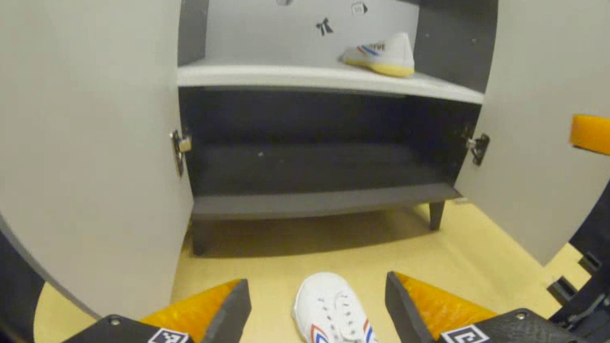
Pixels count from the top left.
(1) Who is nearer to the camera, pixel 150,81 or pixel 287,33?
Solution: pixel 150,81
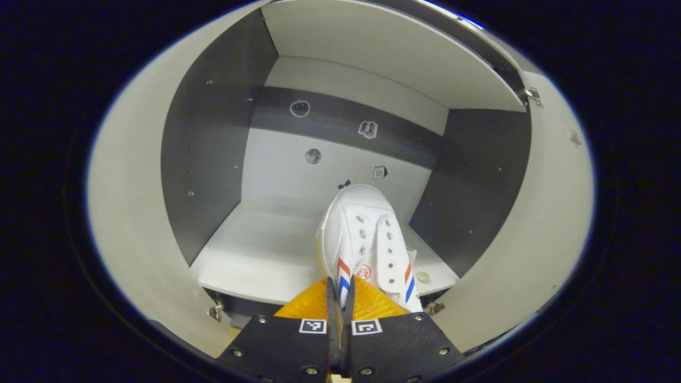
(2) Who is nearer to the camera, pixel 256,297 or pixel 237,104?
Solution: pixel 256,297
